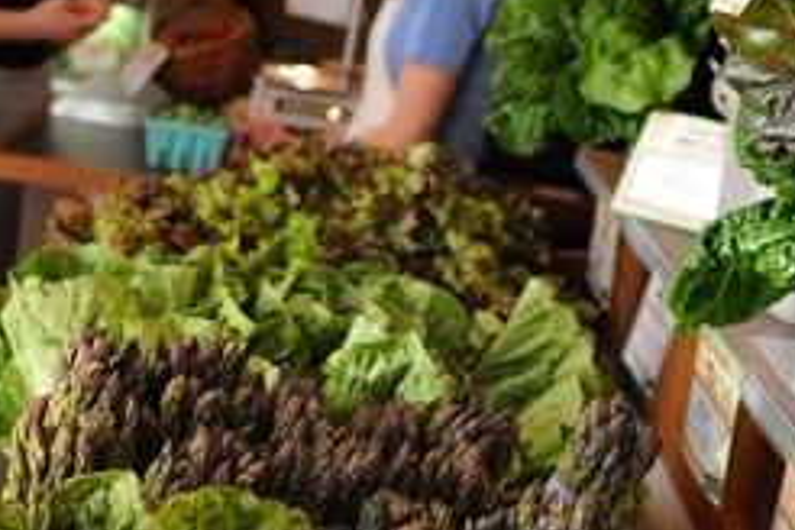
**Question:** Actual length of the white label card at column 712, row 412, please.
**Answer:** close to 0.15 metres

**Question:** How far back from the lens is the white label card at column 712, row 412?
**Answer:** Looks like 2.52 metres.

